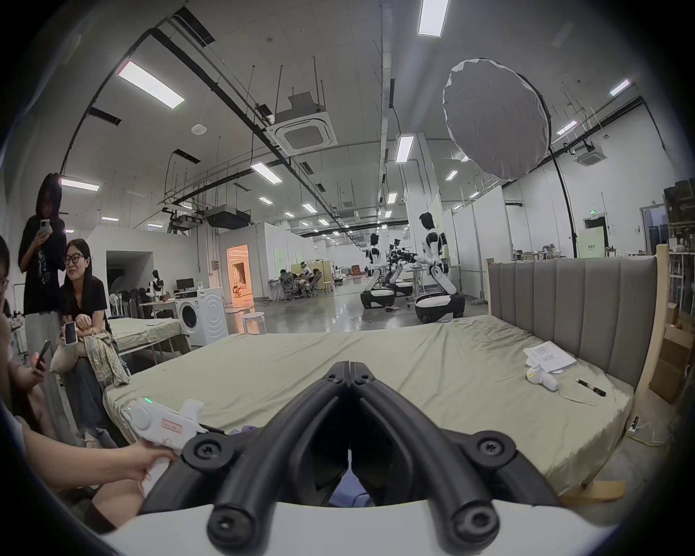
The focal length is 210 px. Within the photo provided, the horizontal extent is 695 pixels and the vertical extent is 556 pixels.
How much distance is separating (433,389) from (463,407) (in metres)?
0.13

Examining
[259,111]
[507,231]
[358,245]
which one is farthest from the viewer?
[358,245]

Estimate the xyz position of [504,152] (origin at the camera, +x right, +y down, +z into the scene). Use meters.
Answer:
(1.006, -0.804, 0.893)

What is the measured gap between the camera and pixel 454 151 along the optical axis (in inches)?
248.54

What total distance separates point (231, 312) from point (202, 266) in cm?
296.7

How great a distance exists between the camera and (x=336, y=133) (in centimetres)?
566.0

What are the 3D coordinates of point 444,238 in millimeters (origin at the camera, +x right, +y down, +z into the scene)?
(1369, -561, 2662)

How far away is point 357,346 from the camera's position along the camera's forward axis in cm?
103.4

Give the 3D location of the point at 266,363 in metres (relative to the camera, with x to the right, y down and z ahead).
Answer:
(-0.388, 0.413, 0.891)

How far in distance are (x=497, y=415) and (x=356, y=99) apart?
634.8 cm

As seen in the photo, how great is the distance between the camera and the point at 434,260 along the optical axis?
8.550 feet

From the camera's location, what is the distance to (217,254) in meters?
7.69

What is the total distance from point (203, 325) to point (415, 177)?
7.03 m

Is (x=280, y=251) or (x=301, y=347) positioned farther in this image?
(x=280, y=251)

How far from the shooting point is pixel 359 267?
871.1 cm

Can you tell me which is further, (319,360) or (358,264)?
(358,264)

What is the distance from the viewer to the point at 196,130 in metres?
2.06

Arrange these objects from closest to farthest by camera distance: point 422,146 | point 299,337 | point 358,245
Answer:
point 299,337 → point 422,146 → point 358,245

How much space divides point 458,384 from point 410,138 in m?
4.59

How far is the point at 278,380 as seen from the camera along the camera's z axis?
71.8 centimetres

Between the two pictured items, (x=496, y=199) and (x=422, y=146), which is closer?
(x=496, y=199)

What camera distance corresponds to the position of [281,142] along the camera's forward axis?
308.3cm

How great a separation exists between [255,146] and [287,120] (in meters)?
3.80
